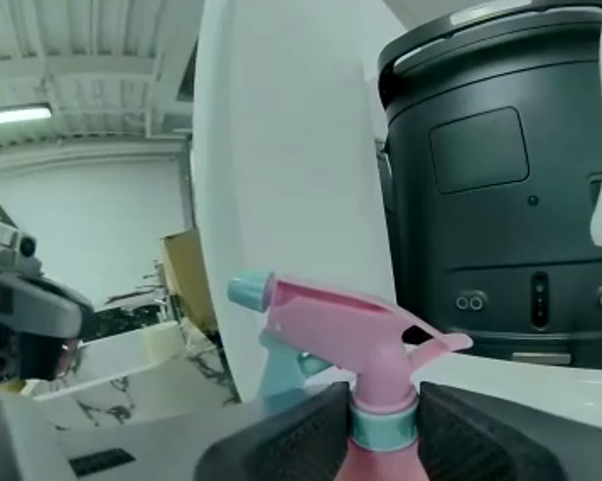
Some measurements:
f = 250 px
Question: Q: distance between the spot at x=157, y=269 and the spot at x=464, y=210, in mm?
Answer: Approximately 1813 mm.

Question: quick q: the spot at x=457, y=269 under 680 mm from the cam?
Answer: Yep.

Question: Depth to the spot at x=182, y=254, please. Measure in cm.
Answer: Approximately 125.6 cm.

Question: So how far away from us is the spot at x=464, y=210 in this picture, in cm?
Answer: Approximately 34.9 cm.

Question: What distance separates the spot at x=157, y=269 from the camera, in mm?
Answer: Approximately 1683 mm.

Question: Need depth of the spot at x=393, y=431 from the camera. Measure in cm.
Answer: Approximately 7.9 cm.

